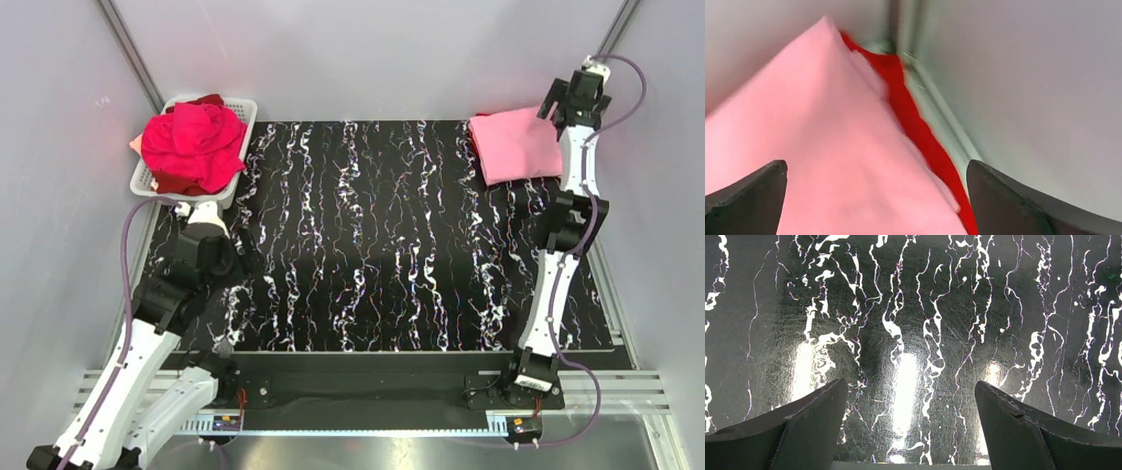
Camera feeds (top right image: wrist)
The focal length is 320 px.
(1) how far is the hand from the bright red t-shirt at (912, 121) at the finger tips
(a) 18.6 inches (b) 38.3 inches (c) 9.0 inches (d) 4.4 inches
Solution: d
